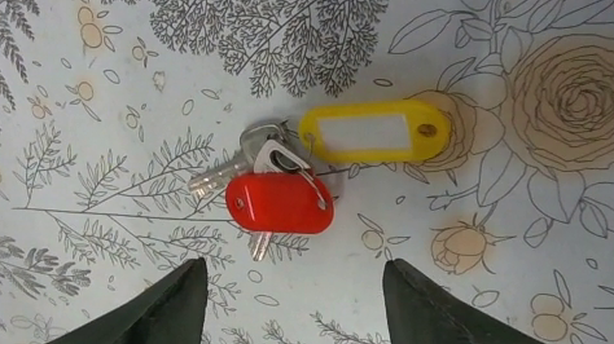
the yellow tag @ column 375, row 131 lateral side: Right
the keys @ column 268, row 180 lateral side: Left
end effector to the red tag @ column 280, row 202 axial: 3.4 cm
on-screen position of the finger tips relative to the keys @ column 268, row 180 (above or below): Below
